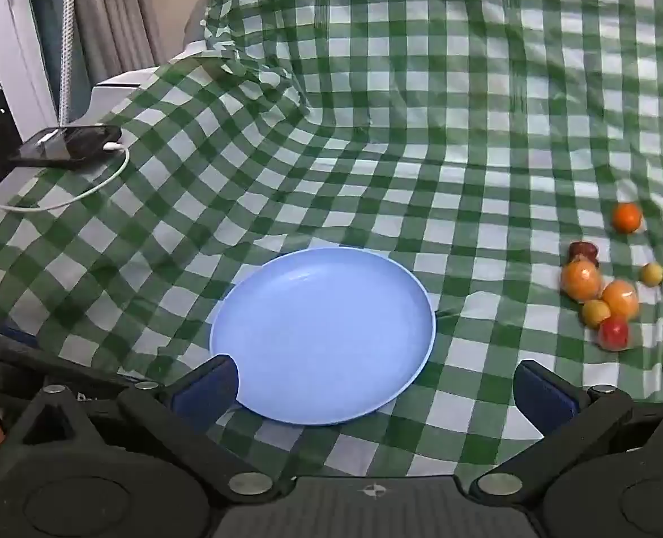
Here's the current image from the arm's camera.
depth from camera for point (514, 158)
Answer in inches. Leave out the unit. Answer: 21.1
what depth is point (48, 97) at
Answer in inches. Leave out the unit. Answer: 32.8
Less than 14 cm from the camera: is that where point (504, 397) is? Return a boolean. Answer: False
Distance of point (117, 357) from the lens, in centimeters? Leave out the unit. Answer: 34.8
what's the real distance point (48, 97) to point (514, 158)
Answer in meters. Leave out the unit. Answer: 1.062
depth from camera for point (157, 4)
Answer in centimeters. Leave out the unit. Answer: 89.0
